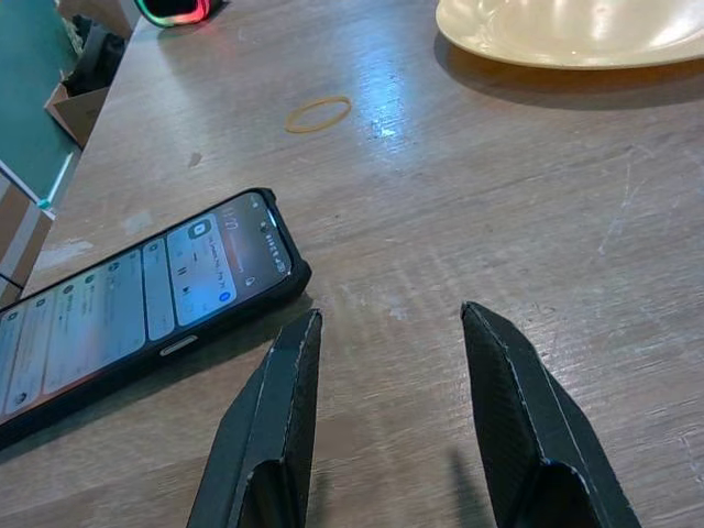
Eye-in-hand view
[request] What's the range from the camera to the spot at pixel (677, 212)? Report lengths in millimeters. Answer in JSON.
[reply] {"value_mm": 162}
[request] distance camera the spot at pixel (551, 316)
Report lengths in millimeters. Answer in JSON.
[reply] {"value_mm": 146}
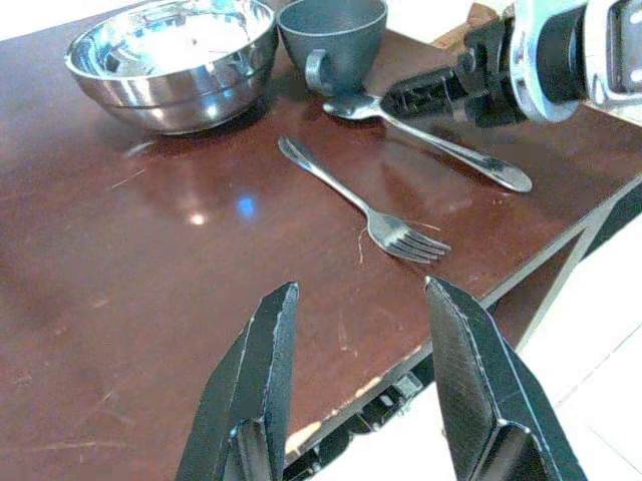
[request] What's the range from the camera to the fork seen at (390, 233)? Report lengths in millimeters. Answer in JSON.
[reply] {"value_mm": 267}
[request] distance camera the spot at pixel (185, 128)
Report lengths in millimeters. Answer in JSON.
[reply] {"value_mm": 349}
